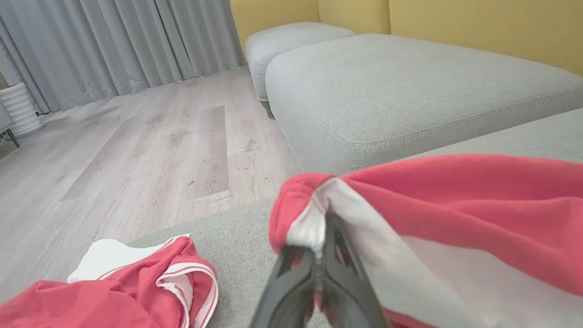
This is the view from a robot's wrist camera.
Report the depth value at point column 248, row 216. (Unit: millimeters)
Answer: It's roughly 383 millimeters from the lens.
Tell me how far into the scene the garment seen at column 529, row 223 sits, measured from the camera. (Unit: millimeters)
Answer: 126 millimeters or so.
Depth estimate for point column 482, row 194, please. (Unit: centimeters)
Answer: The depth is 13.9 centimeters.
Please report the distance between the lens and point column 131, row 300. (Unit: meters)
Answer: Roughly 0.233 meters from the viewpoint.
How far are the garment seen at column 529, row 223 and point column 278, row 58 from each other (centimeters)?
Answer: approx 140.4 centimeters
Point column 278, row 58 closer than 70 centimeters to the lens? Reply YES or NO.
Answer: NO
